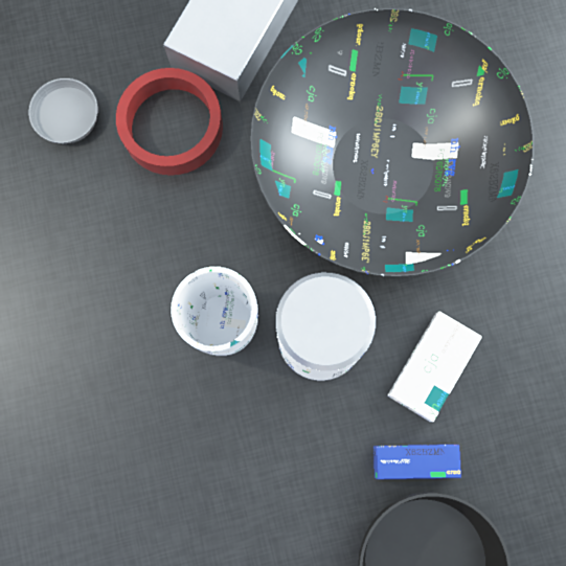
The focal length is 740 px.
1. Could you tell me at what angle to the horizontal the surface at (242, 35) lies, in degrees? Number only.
0
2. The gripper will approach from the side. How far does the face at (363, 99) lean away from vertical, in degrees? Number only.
60
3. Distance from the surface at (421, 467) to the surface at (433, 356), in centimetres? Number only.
9.4
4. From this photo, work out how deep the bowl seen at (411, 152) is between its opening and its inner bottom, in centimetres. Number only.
6.6
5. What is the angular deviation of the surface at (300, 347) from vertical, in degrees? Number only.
89
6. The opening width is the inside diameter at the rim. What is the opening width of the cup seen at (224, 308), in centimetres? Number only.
5.9
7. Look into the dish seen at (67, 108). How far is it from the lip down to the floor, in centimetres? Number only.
1.0
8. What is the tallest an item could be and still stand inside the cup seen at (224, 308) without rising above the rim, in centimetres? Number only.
7.9
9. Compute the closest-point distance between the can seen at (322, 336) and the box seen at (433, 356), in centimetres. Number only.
3.9
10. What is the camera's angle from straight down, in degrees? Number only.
11
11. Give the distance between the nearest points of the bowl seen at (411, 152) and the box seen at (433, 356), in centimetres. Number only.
4.8
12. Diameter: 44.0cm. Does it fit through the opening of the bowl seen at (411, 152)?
nope
